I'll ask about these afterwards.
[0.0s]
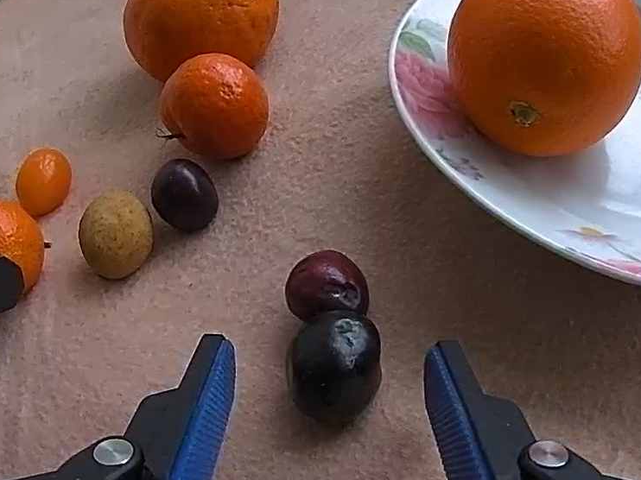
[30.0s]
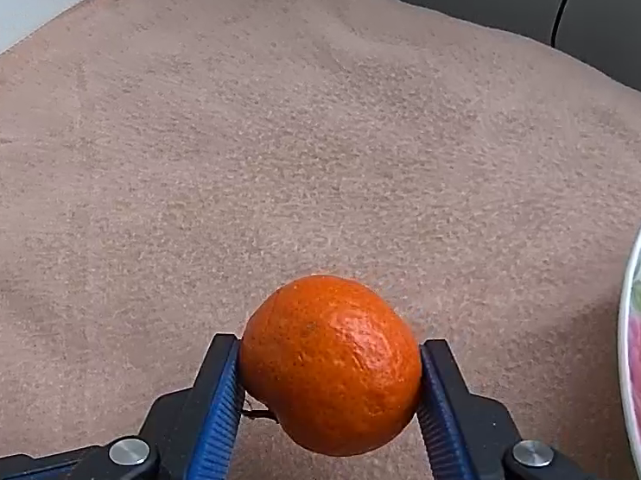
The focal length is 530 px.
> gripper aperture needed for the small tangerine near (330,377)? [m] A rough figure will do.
about 0.04m
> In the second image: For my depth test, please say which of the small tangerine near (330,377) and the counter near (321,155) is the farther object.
the counter
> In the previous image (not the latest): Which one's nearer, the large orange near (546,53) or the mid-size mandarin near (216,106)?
the large orange
